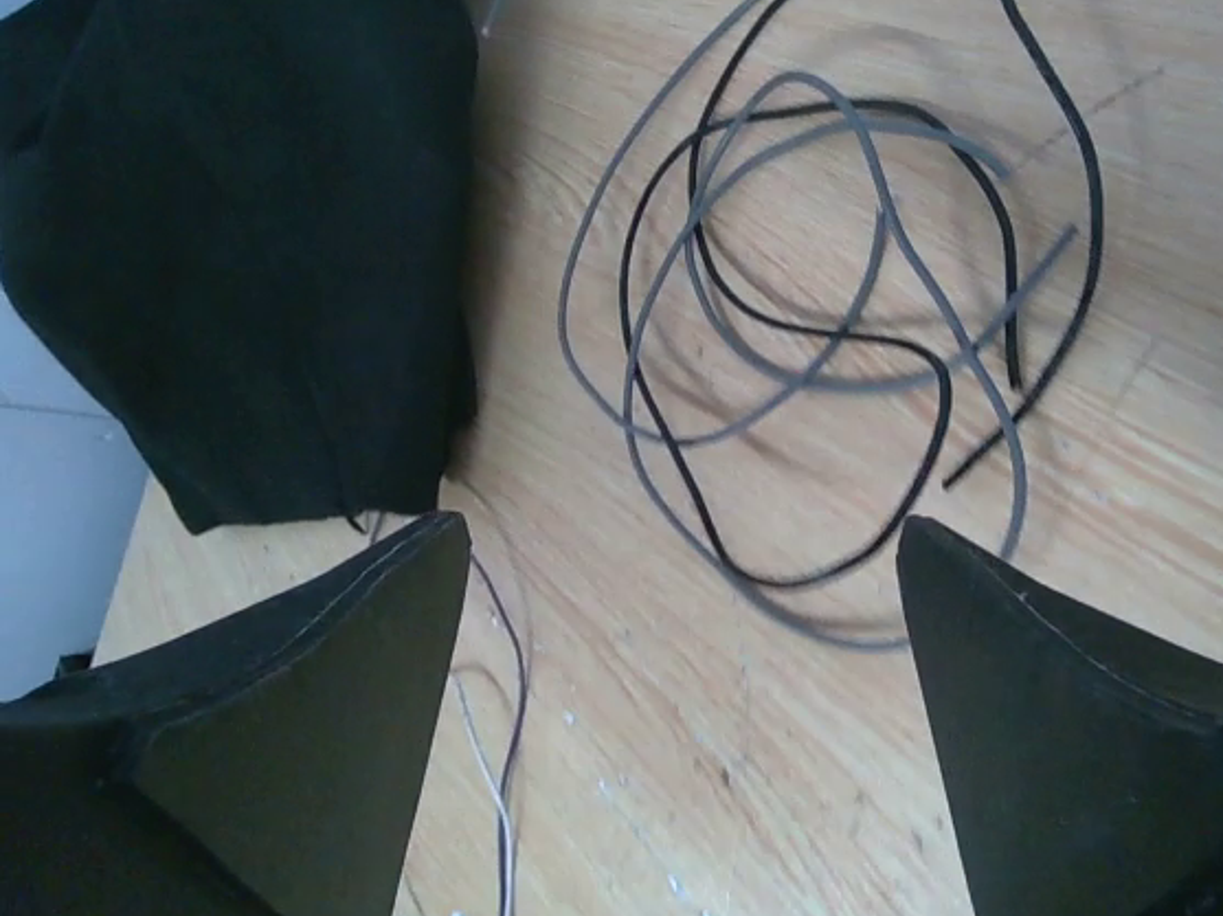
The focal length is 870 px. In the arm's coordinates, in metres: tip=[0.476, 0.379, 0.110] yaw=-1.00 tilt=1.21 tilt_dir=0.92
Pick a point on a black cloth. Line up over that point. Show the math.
Black cloth: at (236, 117)
Spot straight below the gripper: (928, 554)
Offset right in the picture ≈ -0.224 m
Offset up in the picture ≈ 0.168 m
Picture right, in the arm's axes = (cos(yaw), sin(yaw)) = (cos(-1.00), sin(-1.00)) = (0.540, -0.841)
Picture up, in the arm's axes = (-sin(yaw), cos(yaw)) = (0.841, 0.540)
Move = offset right × picture right + offset up × picture up = -0.224 × (0.540, -0.841) + 0.168 × (0.841, 0.540) = (0.020, 0.279) m
Target = tip + move = (0.476, 0.379) + (0.020, 0.279) = (0.496, 0.658) m
Length of the move = √(0.020² + 0.279²) = 0.280 m
Lined up to begin with (within 0.02 m)? 0.280 ≥ 0.02, so no
